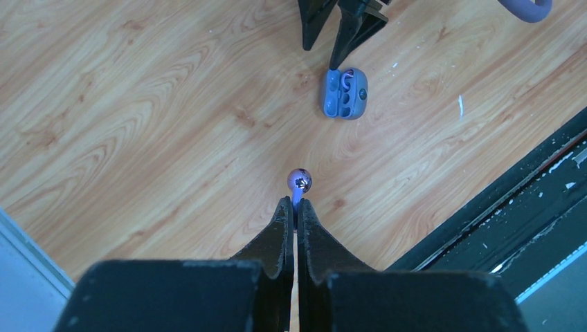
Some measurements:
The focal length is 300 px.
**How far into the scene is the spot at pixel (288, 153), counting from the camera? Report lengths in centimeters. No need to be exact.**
40 cm

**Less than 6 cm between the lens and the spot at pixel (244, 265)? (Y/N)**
Y

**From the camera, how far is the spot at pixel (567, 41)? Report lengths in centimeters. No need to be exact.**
40 cm

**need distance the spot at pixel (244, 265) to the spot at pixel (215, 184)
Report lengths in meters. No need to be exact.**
0.38 m

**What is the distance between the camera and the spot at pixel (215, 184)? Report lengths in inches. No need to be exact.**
16 in

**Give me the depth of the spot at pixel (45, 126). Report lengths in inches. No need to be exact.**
15 in

